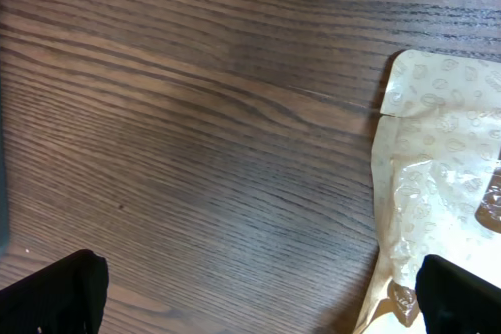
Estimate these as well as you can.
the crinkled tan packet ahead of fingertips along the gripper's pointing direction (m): 0.06
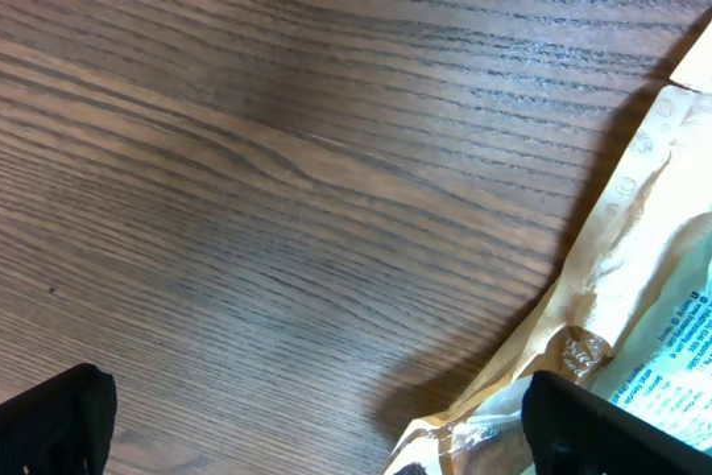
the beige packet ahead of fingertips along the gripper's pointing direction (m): 0.05
